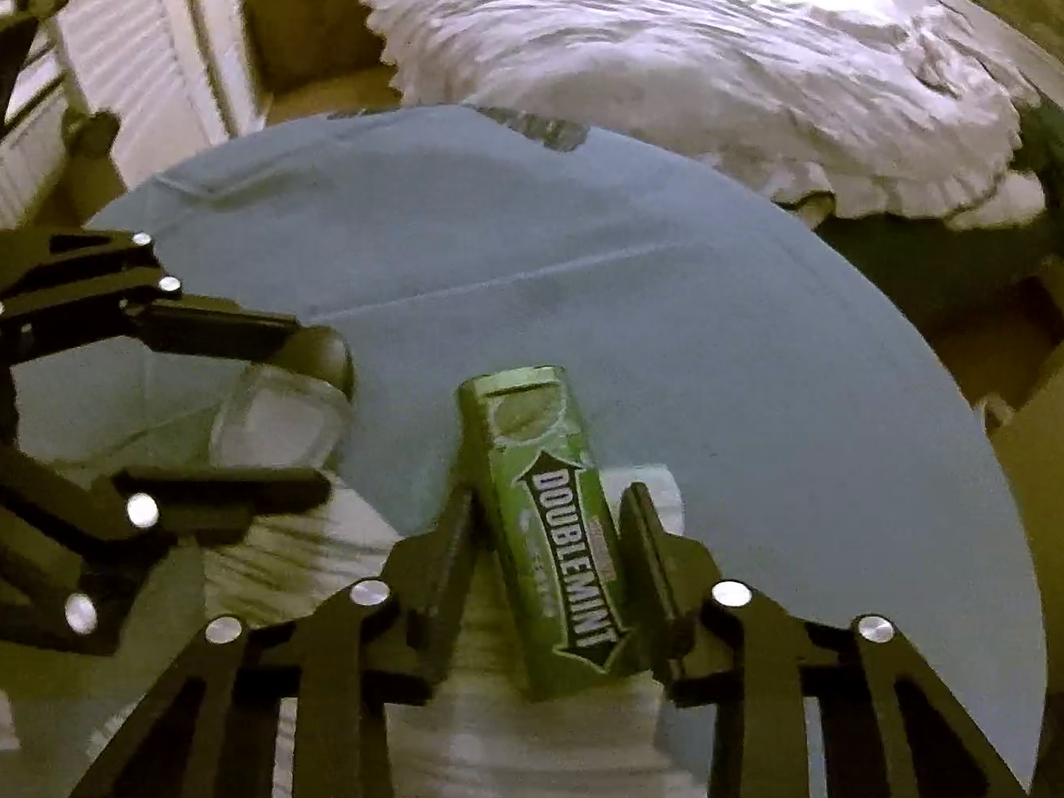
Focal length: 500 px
From the viewpoint of this photo, the container is 127 mm away.
In the real scene, the container at (277, 426) and the round blue table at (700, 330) are separated by 136 mm, point to point.
For the round blue table versus the green Doublemint gum pack, the deeper object is the round blue table.
The estimated width of the green Doublemint gum pack is 26 mm.
